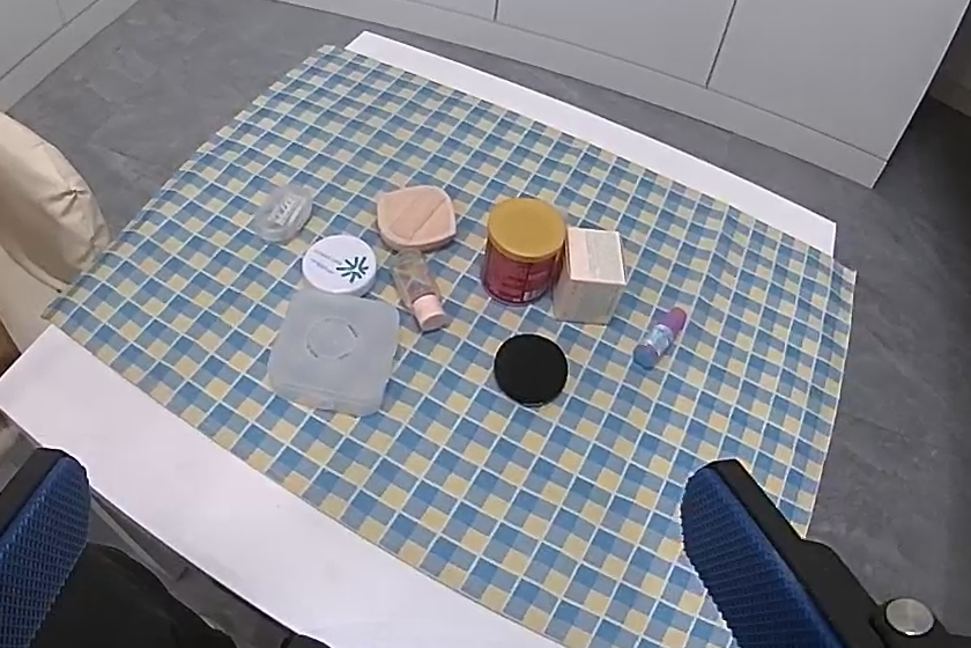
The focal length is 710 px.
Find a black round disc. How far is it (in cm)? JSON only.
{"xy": [532, 372], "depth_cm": 48.8}
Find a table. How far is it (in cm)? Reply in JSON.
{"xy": [333, 568], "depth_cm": 40.6}
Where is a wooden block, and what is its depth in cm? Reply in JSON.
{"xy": [590, 275], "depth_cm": 48.8}
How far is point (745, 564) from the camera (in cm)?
8.2
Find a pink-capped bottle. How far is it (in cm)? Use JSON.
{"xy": [416, 291], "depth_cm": 53.5}
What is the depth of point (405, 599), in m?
0.394
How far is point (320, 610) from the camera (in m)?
0.389
